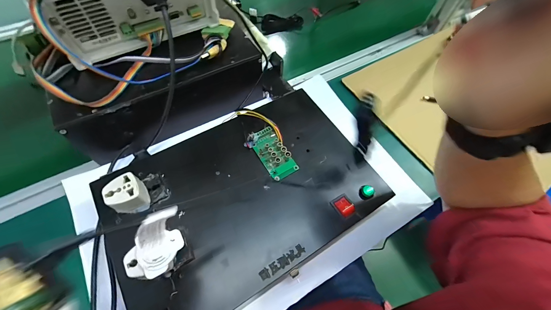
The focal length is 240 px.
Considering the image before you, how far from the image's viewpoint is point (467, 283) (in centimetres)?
23.3

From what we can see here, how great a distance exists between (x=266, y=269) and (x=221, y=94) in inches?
11.81

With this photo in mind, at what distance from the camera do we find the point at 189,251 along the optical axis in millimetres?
286

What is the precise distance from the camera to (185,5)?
0.363m

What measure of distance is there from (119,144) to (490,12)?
0.438 m

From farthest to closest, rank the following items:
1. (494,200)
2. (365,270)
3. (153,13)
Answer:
(365,270)
(153,13)
(494,200)

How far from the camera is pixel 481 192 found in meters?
0.239

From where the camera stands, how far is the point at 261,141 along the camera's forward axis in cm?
36.0

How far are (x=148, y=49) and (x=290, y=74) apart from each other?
2.673ft

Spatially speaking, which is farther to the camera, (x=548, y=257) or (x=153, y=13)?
(x=153, y=13)

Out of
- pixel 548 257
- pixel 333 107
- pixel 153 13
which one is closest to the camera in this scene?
pixel 548 257

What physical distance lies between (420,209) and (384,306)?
224 millimetres

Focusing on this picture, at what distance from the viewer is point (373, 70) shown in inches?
20.89

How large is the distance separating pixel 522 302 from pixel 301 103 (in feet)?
1.091

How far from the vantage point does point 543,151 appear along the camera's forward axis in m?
0.176

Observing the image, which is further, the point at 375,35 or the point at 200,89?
the point at 375,35

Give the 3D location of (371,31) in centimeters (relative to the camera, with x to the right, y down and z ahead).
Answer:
(30.8, -39.6, 78.0)

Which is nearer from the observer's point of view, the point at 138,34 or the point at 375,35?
the point at 138,34

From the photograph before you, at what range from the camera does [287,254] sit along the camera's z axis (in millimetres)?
293

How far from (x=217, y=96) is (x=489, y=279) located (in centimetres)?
42.7

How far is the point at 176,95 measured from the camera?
40.8 cm

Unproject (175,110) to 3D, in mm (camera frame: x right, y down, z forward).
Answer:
(-174, -77, 423)

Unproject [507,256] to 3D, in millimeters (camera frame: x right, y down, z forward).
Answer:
(201, 88, 210)
